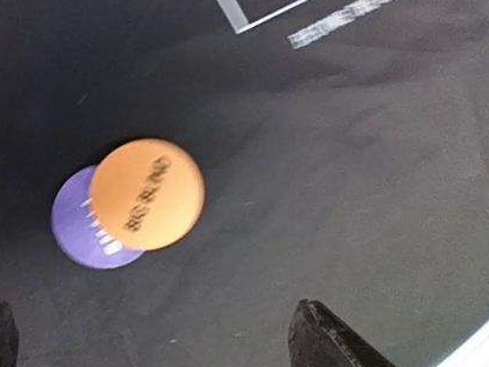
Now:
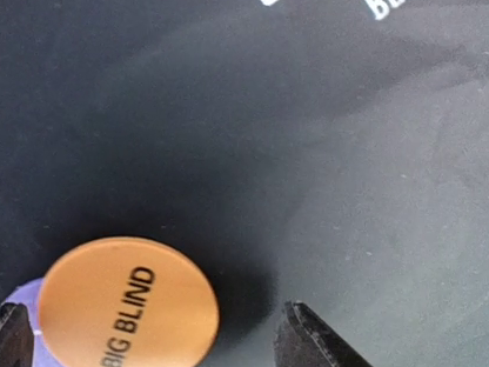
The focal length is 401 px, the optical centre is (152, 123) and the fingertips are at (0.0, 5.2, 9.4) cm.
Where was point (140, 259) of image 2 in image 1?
[162, 152]
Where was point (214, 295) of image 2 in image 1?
[203, 181]
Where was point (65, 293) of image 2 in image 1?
[111, 174]
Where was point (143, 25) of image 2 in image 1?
[179, 31]
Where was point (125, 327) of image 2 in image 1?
[147, 197]
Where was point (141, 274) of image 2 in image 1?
[162, 161]
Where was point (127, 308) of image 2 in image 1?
[150, 184]
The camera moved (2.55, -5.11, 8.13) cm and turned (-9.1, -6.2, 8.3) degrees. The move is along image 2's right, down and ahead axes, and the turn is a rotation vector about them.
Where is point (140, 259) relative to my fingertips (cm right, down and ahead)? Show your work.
In image 1: (162, 152)
Lens distortion: small
Without the rotation = (162, 152) rotated by (9.1, 6.2, -8.3) degrees = (205, 83)
Shift in y = 83 - 259 = -176 px
Pixels from centre = 83 - 123 = -40 px
Depth = (focal length * move down - pixels from centre * move ahead) / shift = (401 * (-5.11) - (-40) * 8.13) / (-176) = (-2049.11 - (-325.2)) / (-176) = -1723.91 / (-176) = 9.8 cm
Right of the camera ~ -0.3 cm
Down from the camera ~ 3.5 cm
From the fingertips = (right, down, depth) - fingertips = (-0.3, 3.5, 9.8) - (0.0, 5.2, 9.4) = (-0.3, -1.7, 0.4) cm
Between the fingers? maybe
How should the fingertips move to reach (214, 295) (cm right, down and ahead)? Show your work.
In image 1: (203, 181)
Lens distortion: large, but it has little effect on this depth
Without the rotation = (203, 181) rotated by (9.1, 6.2, -8.3) degrees = (251, 106)
Shift in y = 106 - 295 = -189 px
Pixels from centre = 106 - 123 = -17 px
Depth = (focal length * move down - pixels from centre * move ahead) / shift = (401 * (-5.11) - (-17) * 8.13) / (-189) = (-2049.11 - (-138.21)) / (-189) = -1910.9 / (-189) = 10.1 cm
Right of the camera ~ 1.7 cm
Down from the camera ~ 4.7 cm
From the fingertips = (right, down, depth) - fingertips = (1.7, 4.7, 10.1) - (0.0, 5.2, 9.4) = (1.7, -0.5, 0.7) cm
Between the fingers? maybe
